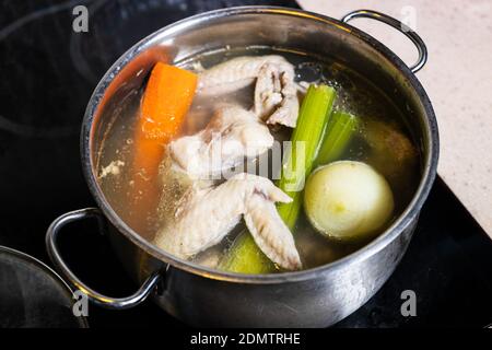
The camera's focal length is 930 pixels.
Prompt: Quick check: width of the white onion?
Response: About 6.1 cm.

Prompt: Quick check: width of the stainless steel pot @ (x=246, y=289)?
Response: About 23.4 cm.

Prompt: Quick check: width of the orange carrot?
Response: About 3.0 cm.

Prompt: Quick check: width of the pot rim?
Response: About 21.9 cm.

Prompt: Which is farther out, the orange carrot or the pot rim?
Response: The orange carrot.

